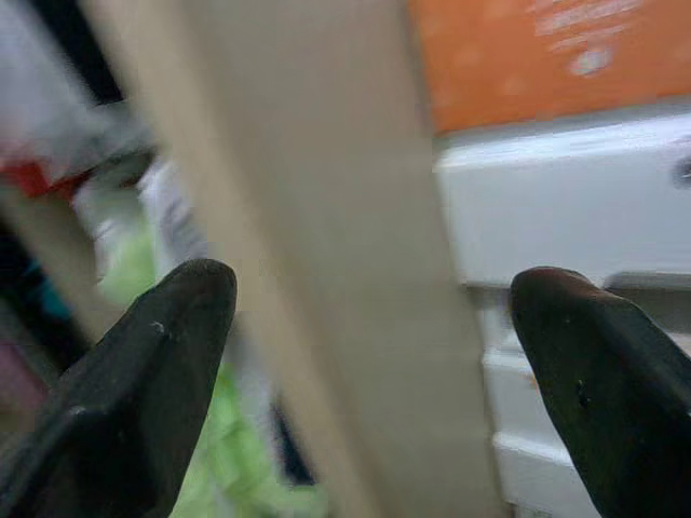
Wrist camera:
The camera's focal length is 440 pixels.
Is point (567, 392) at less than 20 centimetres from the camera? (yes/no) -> Yes.
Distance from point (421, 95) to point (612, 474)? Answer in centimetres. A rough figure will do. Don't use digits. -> Thirty-seven centimetres.
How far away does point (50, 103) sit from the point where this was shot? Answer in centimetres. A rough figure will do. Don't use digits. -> Forty-four centimetres.
